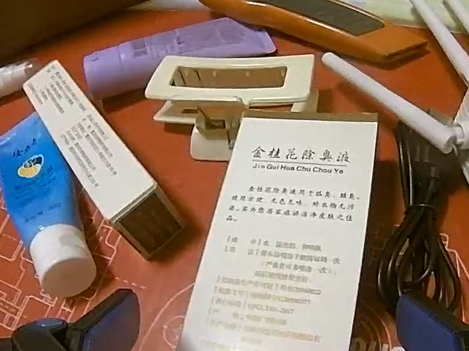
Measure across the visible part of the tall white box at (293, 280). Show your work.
Real span ~ 5.8 cm
Endpoints: (200, 265), (358, 291)
Apparent span = sqrt((358 - 200)**2 + (291 - 265)**2) = 160 px
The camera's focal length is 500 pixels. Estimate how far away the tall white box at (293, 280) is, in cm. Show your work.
Distance = focal length * real span / apparent span = 500 * 5.8 / 160 = 18.1 cm
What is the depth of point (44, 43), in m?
0.339
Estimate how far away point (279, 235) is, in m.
0.178
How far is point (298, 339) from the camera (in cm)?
15.6
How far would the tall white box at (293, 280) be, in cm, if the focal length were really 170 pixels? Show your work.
Distance = focal length * real span / apparent span = 170 * 5.8 / 160 = 6.2 cm
